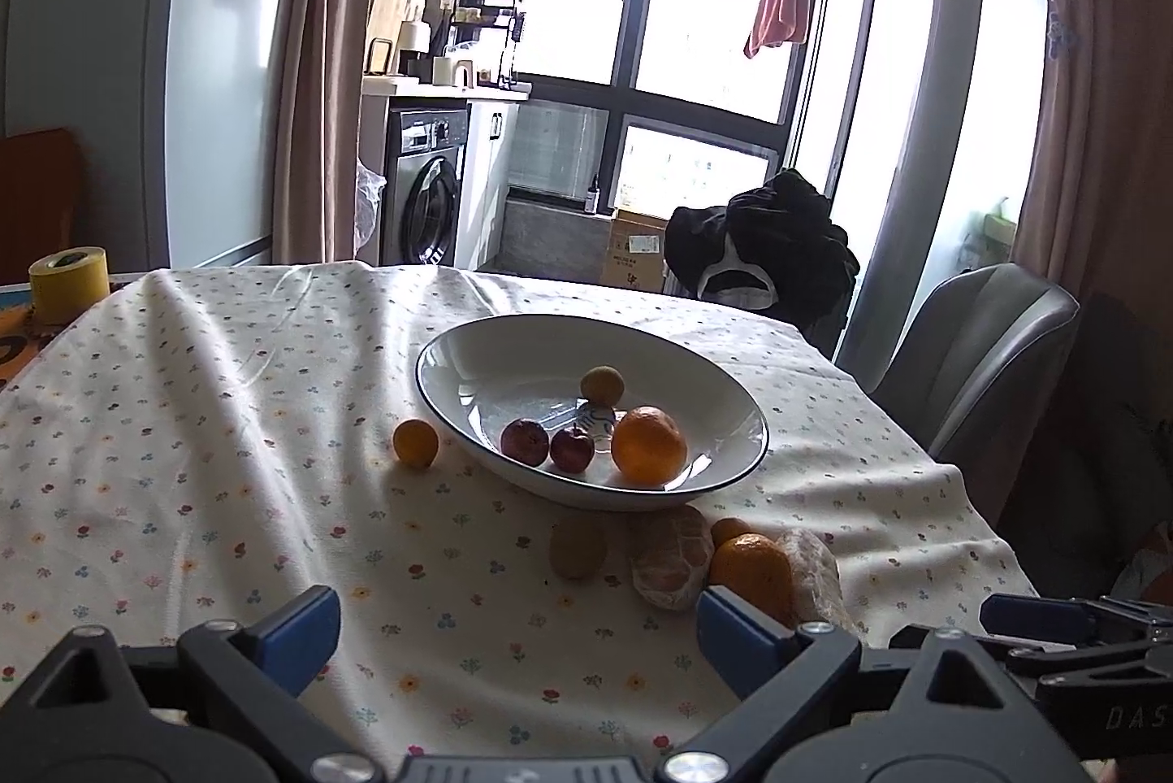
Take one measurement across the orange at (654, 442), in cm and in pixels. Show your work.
True size ≈ 3.8 cm
Edge pixels: (617, 466), (677, 428)
Apparent size = √((677 - 617)² + (466 - 428)²) = 71 px
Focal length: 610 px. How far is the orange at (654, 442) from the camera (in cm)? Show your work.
Distance = focal length · true size / apparent size = 610 · 3.8 / 71 = 32.6 cm
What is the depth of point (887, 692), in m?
0.079
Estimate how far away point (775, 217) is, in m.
1.179
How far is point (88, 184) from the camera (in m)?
0.823
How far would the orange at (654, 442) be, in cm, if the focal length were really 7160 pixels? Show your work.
Distance = focal length · true size / apparent size = 7160 · 3.8 / 71 = 383.2 cm
